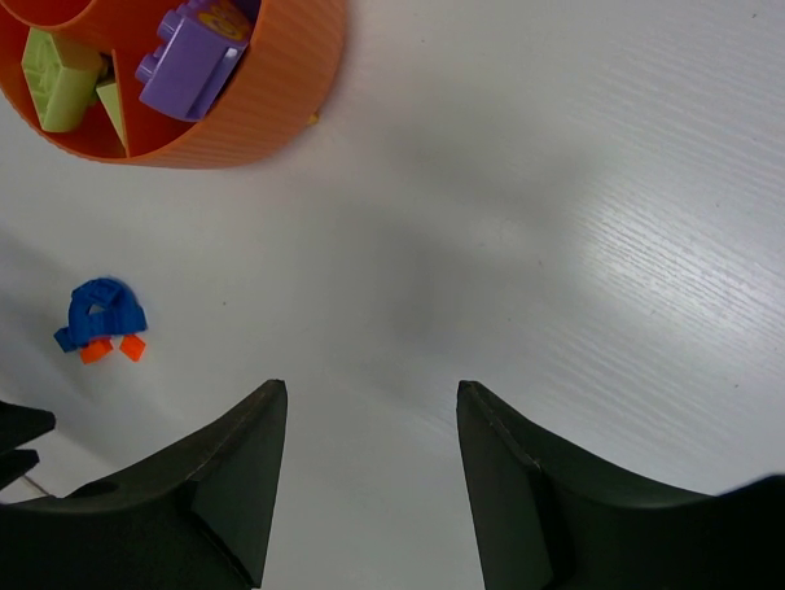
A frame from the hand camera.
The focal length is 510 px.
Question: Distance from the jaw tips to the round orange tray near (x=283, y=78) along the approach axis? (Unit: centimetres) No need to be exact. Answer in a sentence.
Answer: The along-axis distance from the fingertips to the round orange tray near (x=283, y=78) works out to 13 centimetres.

